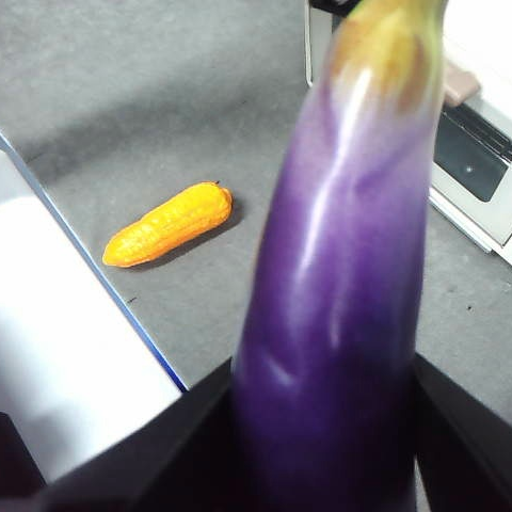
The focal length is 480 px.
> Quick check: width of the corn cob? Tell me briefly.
4.4cm wide.
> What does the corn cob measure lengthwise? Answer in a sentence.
It's 14.1cm long.
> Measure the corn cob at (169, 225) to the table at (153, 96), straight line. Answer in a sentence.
My estimate is 21.5cm.
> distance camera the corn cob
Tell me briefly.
Close to 47.1cm.
